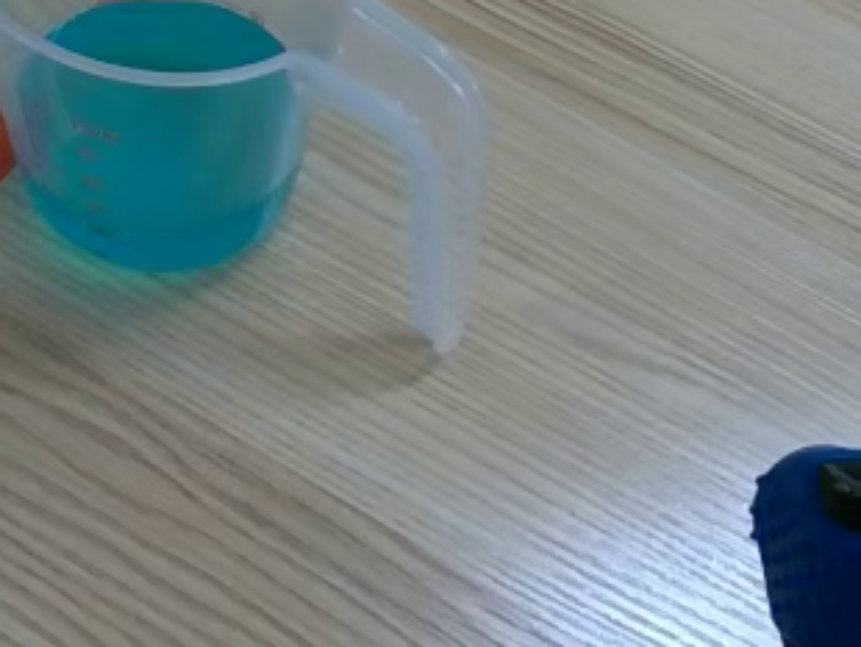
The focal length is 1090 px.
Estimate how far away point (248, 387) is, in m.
0.302
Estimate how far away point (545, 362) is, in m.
0.318
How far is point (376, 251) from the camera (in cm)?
32.5
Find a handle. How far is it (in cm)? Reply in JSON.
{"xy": [393, 76], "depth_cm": 25.1}
